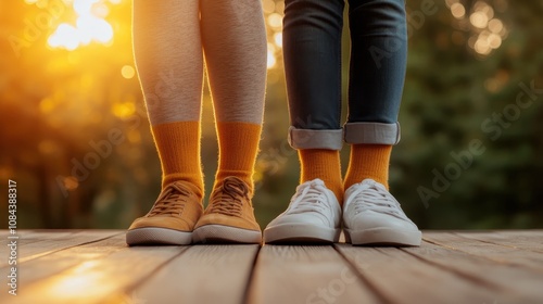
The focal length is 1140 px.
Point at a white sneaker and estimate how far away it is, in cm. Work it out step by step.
Position in the image: (307, 216)
Edges: (264, 241), (337, 199)
Span in the image = sqrt((337 - 264)^2 + (241 - 199)^2) = 84 px
True span ≈ 12.8 cm
Distance from the camera = focal length * true span / span in the image = 1140 * 12.8 / 84 = 173.7 cm
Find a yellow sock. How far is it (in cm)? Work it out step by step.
Position in the image: (179, 153)
Edges: (171, 123), (200, 197)
Span in the image = sqrt((200 - 171)^2 + (197 - 123)^2) = 79 px
True span ≈ 12.6 cm
Distance from the camera = focal length * true span / span in the image = 1140 * 12.6 / 79 = 181.8 cm
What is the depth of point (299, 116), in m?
1.812
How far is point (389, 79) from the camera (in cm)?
178.2
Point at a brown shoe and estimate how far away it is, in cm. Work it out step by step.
Position in the image: (168, 217)
Edges: (128, 244), (197, 195)
Span in the image = sqrt((197 - 128)^2 + (244 - 195)^2) = 85 px
True span ≈ 12.9 cm
Distance from the camera = focal length * true span / span in the image = 1140 * 12.9 / 85 = 173.0 cm
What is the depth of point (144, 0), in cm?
176.8
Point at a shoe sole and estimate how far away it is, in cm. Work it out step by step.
Position in the image: (301, 233)
Edges: (264, 233), (339, 235)
Span in the image = sqrt((339 - 264)^2 + (235 - 233)^2) = 75 px
True span ≈ 11.2 cm
Distance from the camera = focal length * true span / span in the image = 1140 * 11.2 / 75 = 170.2 cm
